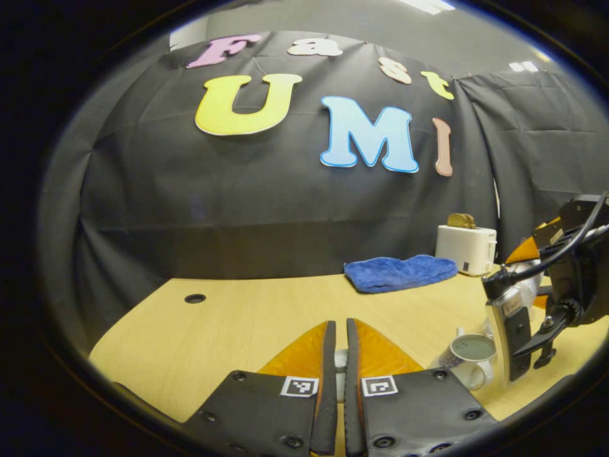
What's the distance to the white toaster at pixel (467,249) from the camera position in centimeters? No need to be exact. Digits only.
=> 50
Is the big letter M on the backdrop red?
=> No, it's blue.
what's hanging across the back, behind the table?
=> It's a black cloth backdrop with colorful letters on it.
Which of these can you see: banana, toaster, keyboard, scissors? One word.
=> Toaster
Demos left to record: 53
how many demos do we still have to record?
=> There are 53 demos left to record.
